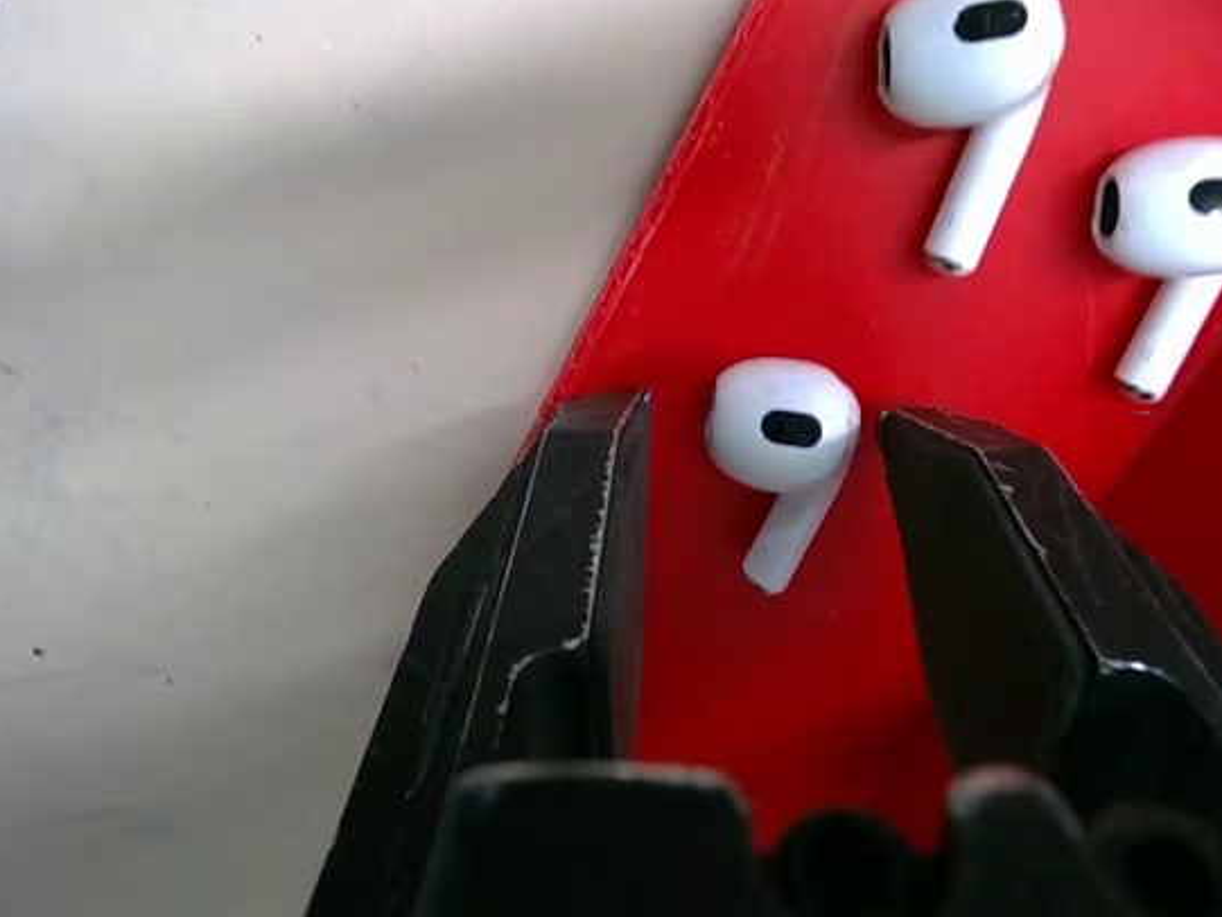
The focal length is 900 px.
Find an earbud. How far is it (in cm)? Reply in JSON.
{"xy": [970, 48], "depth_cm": 8.5}
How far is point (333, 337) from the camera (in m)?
0.106
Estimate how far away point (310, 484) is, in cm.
11.3
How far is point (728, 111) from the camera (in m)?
0.098
